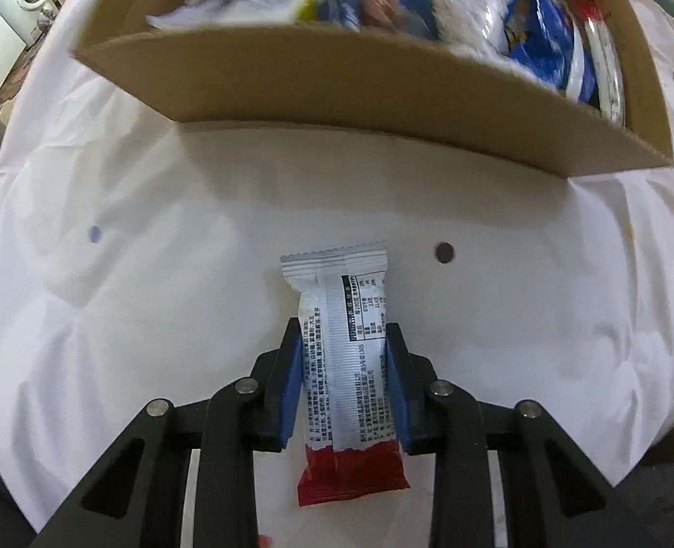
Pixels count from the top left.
From where the picture was taken, the white-and-red snack packet @ (346,371) is about 11 cm away.
Looking at point (551,228) and point (366,67), what sits nearer the lens is point (366,67).
Weighing point (416,294) against point (263,361) for camera distance, the nearer is point (263,361).
The distance separating the white sheet @ (122,332) and point (366,67) is roughly 17 cm.
The depth of the white sheet @ (122,332) is 13 cm.
Looking through the camera, point (540,270) is about 14 cm away.
